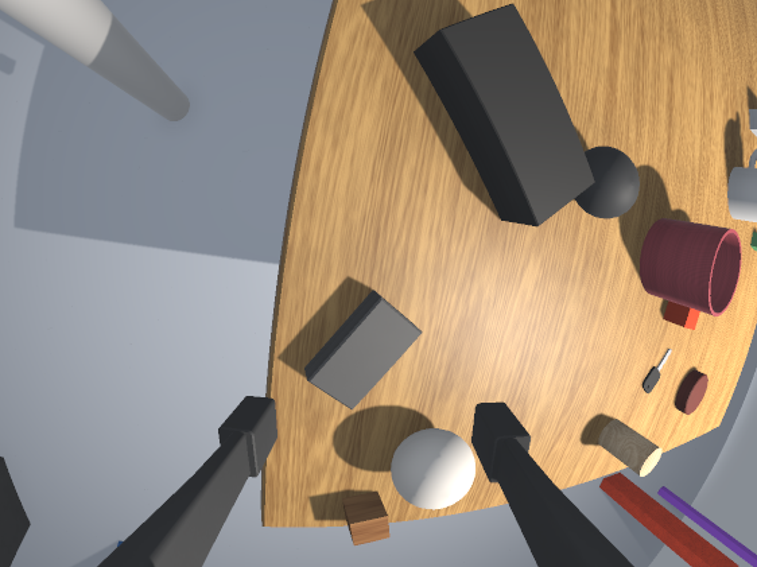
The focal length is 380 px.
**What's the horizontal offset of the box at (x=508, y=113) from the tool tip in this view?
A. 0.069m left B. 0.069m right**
B.

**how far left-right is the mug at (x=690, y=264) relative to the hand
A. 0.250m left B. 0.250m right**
B.

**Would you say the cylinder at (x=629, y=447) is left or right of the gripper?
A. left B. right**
B.

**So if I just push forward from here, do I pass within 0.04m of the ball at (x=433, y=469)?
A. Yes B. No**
B.

